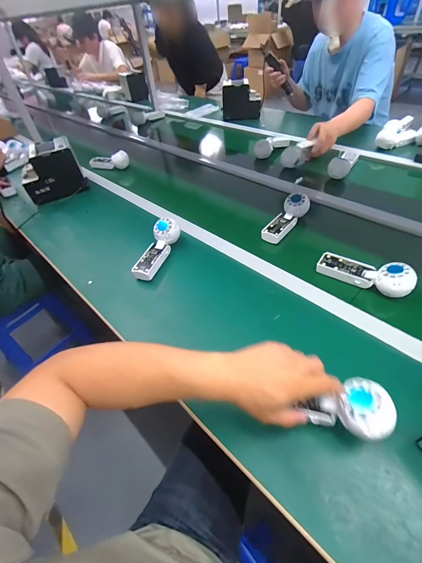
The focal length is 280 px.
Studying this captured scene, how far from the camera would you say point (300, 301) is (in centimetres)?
56.0

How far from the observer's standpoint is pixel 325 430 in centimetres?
37.5

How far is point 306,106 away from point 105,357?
1.62 metres

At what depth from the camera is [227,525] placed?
0.49m

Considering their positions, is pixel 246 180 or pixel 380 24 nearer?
pixel 380 24

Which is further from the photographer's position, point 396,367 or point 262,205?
point 262,205

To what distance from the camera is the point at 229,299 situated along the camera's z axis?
59.5 cm

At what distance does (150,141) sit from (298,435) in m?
1.91

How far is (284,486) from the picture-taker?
1.156 feet

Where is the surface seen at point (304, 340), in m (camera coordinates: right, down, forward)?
(0.187, 0.119, 0.558)

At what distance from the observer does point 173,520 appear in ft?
1.50

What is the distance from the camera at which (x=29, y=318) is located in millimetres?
1321

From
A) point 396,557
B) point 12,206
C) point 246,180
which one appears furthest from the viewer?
point 246,180

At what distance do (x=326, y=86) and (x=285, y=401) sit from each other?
1.54m

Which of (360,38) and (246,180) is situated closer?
(360,38)

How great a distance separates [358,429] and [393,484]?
9.1 cm

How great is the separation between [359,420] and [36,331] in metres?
1.50

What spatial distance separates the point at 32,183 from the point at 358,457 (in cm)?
106.6

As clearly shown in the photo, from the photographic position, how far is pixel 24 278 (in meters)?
0.97

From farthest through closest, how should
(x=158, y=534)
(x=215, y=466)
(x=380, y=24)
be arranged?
(x=380, y=24)
(x=215, y=466)
(x=158, y=534)

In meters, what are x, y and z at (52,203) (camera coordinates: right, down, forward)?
(-0.524, -0.256, 0.921)

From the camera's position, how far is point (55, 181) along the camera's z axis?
0.92m

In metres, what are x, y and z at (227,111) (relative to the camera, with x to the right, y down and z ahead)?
(0.080, -0.834, 1.368)
